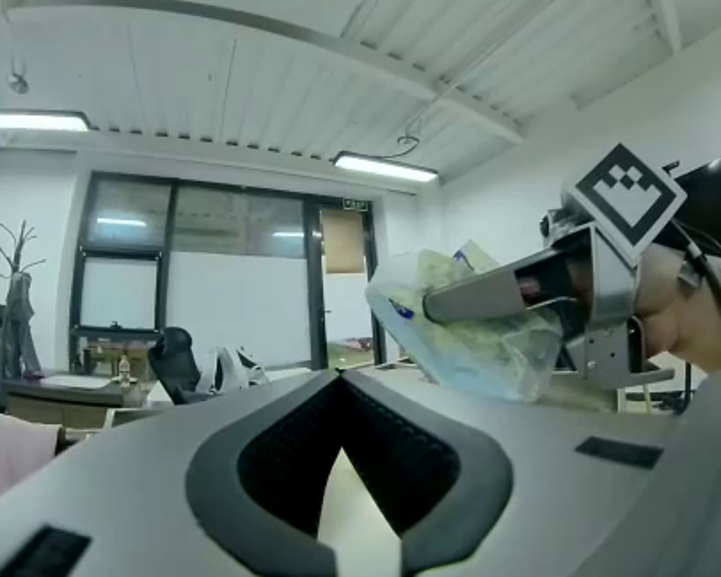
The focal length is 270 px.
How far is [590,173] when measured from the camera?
0.437 ft

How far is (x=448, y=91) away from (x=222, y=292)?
3.026 meters

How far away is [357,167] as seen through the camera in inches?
92.66

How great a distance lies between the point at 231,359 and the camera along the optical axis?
165.0 centimetres

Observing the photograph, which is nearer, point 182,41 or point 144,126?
point 182,41

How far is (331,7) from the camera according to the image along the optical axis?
0.879 meters

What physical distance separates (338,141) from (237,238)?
1652 millimetres

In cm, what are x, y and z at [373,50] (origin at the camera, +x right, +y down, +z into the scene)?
(12.3, -171.5, 147.8)

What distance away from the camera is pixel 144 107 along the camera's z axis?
164.8cm

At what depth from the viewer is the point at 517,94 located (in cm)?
204.1

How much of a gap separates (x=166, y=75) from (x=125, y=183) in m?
1.500

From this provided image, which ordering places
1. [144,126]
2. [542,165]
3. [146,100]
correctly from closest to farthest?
1. [146,100]
2. [144,126]
3. [542,165]

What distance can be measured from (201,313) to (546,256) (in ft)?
10.208

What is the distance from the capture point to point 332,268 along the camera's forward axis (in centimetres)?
345.7

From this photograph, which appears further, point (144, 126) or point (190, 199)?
point (190, 199)

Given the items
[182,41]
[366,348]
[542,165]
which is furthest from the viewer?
[366,348]

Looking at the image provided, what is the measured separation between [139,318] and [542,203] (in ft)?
14.524

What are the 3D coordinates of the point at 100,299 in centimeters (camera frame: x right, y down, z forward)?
(-263.9, 23.5, 209.5)

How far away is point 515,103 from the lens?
7.144 feet

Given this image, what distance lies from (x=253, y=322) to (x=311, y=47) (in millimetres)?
2705

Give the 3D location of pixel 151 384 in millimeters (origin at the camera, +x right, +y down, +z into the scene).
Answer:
(-2040, 1047, 2254)

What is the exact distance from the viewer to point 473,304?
18.6 cm

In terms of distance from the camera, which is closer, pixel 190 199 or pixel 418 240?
pixel 190 199
